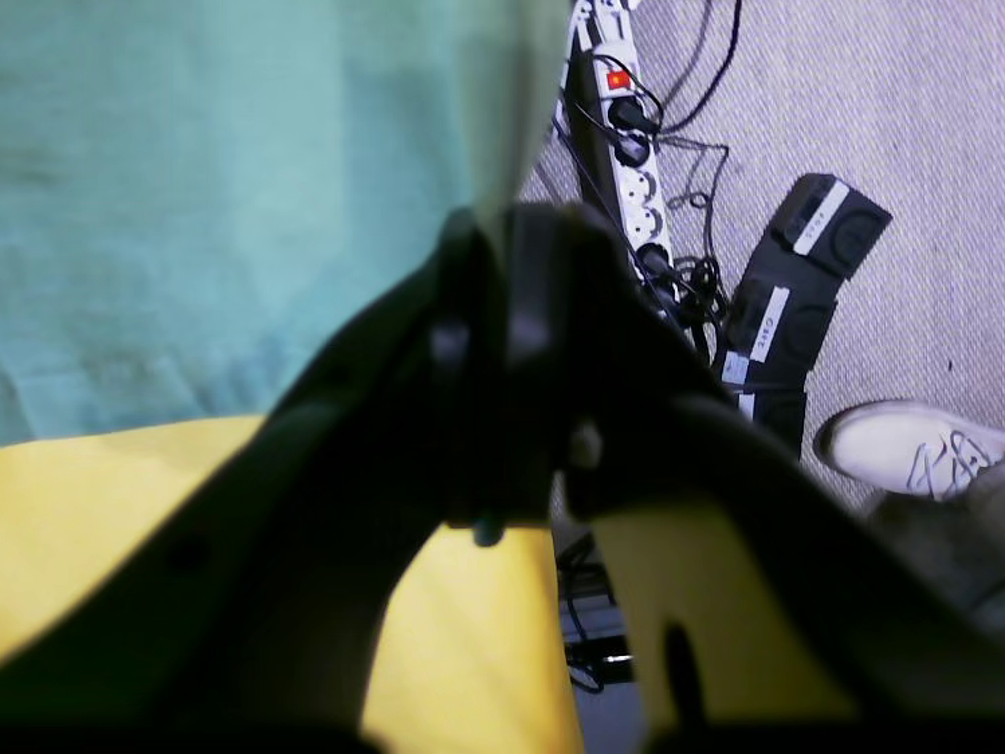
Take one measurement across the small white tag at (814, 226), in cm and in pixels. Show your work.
True size ≈ 9.9 cm
Edge pixels: (798, 252), (843, 184)
Size in the image = sqrt((843 - 798)^2 + (252 - 184)^2) = 82 px
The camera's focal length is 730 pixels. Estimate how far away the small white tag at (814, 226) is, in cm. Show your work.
Depth = focal length * true size / size in the image = 730 * 9.9 / 82 = 88.1 cm
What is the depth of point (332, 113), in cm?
17.3
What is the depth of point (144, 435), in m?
0.186
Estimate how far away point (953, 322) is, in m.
0.974
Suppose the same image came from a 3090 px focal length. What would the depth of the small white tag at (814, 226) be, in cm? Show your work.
Depth = focal length * true size / size in the image = 3090 * 9.9 / 82 = 373.1 cm
